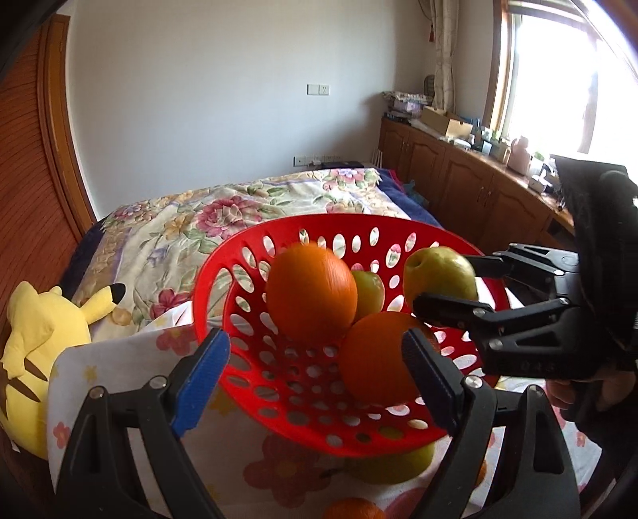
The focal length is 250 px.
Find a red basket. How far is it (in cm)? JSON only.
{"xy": [289, 386], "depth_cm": 17.5}
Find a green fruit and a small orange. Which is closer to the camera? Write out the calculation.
Green fruit: at (371, 290), depth ≈ 22.9 cm
Small orange: at (311, 287), depth ≈ 18.2 cm
Depths: 18.2 < 22.9
Answer: small orange
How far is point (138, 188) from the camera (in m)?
1.477
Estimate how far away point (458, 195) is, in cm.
128.7
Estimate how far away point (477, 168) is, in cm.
108.5
